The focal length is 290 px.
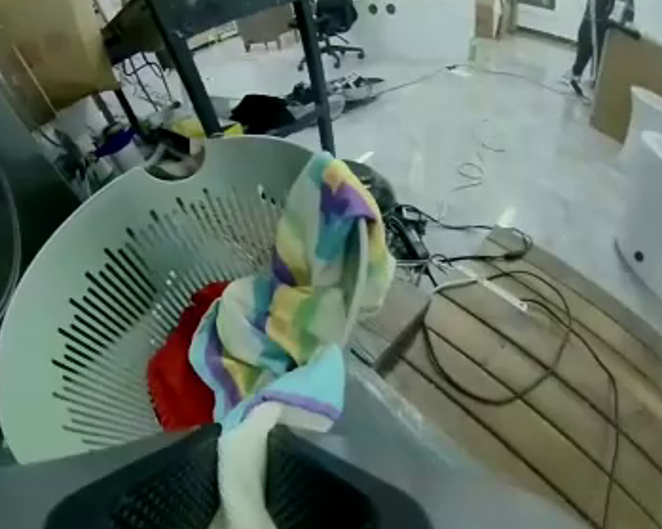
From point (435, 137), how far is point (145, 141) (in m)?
1.320

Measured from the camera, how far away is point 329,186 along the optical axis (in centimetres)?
20.7

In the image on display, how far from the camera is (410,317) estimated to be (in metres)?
0.463

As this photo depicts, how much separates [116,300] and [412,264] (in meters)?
0.753

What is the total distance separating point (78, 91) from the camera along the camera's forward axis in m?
0.590

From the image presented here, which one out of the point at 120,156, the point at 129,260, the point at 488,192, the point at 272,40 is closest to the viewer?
the point at 129,260

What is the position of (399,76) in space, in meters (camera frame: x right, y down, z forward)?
(0.571, -1.406, 2.029)

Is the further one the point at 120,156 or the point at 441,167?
the point at 441,167

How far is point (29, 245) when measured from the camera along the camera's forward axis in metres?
0.264

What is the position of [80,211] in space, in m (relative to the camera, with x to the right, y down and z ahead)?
(-0.274, -0.067, 0.239)

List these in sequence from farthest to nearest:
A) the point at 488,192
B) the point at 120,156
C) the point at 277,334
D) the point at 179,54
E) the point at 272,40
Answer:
the point at 272,40
the point at 488,192
the point at 120,156
the point at 179,54
the point at 277,334

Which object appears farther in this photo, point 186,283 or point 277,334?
point 186,283

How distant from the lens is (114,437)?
0.703 ft

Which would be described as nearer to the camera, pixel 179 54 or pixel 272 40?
pixel 179 54

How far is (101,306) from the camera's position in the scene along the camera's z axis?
265 mm

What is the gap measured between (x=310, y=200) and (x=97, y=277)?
0.874ft

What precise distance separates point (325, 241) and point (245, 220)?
171 mm

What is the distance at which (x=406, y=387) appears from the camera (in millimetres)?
484

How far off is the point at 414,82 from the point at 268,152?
2.143 metres

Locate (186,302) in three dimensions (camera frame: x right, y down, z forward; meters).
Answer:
(-0.209, 0.055, 0.379)

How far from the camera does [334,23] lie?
217.0 centimetres

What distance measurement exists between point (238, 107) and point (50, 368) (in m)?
1.079

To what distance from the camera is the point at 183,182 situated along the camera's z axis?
30.9 centimetres
